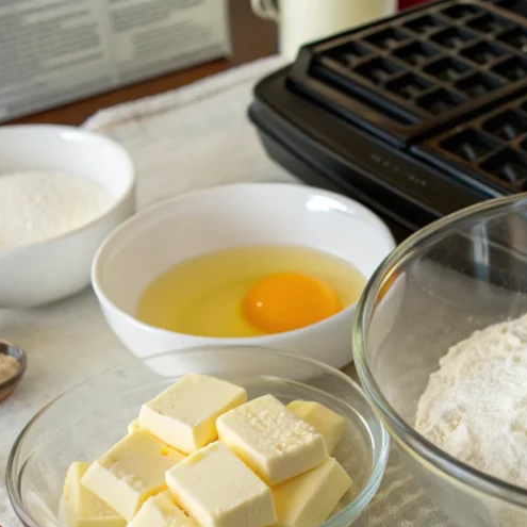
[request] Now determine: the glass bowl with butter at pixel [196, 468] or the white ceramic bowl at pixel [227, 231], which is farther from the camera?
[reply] white ceramic bowl
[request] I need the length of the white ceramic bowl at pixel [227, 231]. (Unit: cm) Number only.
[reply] 13.6
